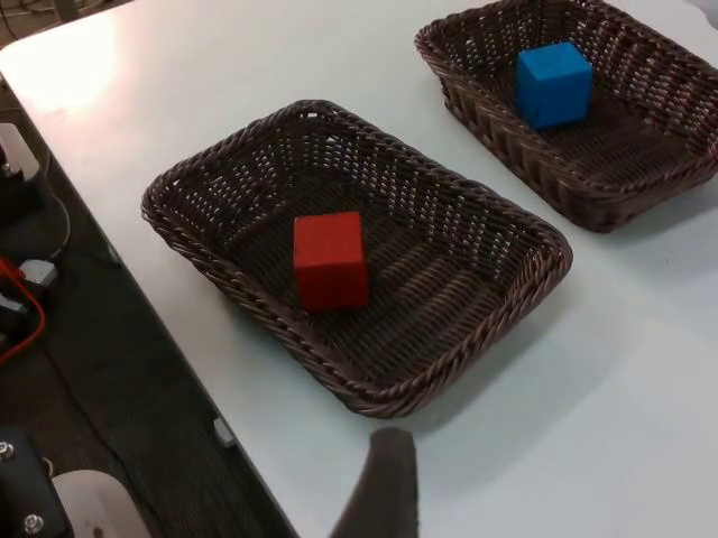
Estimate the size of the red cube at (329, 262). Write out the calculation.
True size ≈ 6.8 cm
Edges: (325, 214), (334, 308)
Size in pixels = √((334 − 325)² + (308 − 214)²) = 94 px
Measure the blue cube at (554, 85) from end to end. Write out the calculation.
True size ≈ 7.3 cm
Edges: (554, 44), (554, 127)
Size in pixels = 127 − 44 = 83 px
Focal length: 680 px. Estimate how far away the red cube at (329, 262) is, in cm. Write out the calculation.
Distance from the camera = focal length × true size ÷ size in pixels = 680 × 6.8 ÷ 94 = 49.2 cm
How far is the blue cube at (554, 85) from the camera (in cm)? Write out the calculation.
Distance from the camera = focal length × true size ÷ size in pixels = 680 × 7.3 ÷ 83 = 59.8 cm
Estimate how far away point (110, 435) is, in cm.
132.4
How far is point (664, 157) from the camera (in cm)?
59.0
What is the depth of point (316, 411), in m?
0.456
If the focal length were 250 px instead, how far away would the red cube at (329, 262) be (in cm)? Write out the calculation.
Distance from the camera = focal length × true size ÷ size in pixels = 250 × 6.8 ÷ 94 = 18.1 cm
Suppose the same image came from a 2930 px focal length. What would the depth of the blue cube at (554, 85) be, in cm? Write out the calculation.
Distance from the camera = focal length × true size ÷ size in pixels = 2930 × 7.3 ÷ 83 = 257.7 cm
